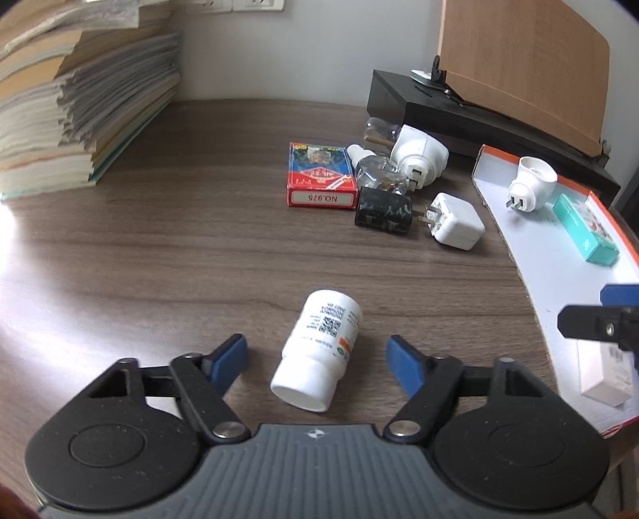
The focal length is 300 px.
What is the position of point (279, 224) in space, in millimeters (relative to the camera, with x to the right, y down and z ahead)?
(-30, -37, 229)

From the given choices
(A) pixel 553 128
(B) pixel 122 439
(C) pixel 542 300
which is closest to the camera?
(B) pixel 122 439

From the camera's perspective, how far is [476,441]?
0.166 ft

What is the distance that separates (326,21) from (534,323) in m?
0.498

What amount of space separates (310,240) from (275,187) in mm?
76

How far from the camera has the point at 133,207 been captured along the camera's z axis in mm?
228

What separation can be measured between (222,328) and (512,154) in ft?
1.332

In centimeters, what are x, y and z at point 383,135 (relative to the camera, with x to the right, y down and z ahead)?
(6.8, -14.1, 27.8)

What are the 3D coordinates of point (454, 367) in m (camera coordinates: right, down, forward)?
(0.047, 0.033, 0.091)

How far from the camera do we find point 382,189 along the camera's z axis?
251mm

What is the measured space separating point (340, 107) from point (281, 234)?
1.108ft

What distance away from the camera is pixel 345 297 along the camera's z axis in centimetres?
15.1

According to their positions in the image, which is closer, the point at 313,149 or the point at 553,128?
the point at 313,149

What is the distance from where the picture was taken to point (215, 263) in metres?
0.197

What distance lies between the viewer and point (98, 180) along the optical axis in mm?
250

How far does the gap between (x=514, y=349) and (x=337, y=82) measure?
47.2cm

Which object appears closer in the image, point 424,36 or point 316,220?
point 316,220

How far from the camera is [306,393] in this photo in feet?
0.402

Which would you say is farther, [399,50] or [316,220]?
[399,50]

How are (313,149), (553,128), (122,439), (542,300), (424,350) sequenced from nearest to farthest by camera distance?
(122,439) < (424,350) < (542,300) < (313,149) < (553,128)

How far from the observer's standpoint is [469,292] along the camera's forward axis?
20.4cm

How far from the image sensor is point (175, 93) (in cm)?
42.2

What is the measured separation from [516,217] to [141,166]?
42.8 centimetres
